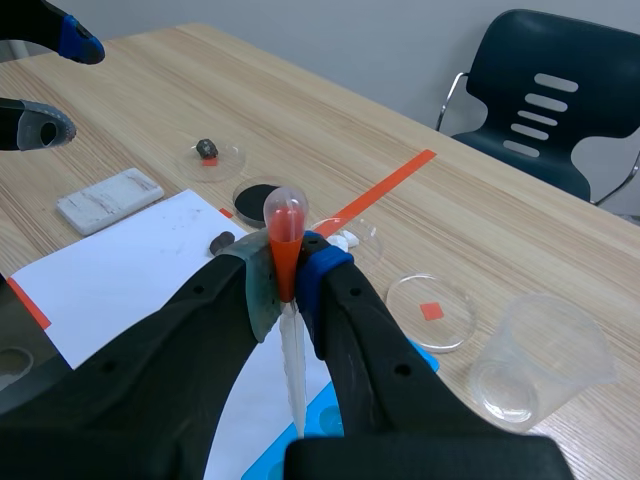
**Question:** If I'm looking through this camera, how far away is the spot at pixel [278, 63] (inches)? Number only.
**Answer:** 31.1

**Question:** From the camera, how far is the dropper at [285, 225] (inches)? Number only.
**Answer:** 4.2

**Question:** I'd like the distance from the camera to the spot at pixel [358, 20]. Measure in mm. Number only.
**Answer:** 1152

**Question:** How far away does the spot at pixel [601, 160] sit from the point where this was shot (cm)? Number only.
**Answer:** 124.7

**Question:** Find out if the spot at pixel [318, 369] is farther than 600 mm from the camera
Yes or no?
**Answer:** no

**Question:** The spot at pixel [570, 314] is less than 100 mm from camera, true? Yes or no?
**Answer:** no

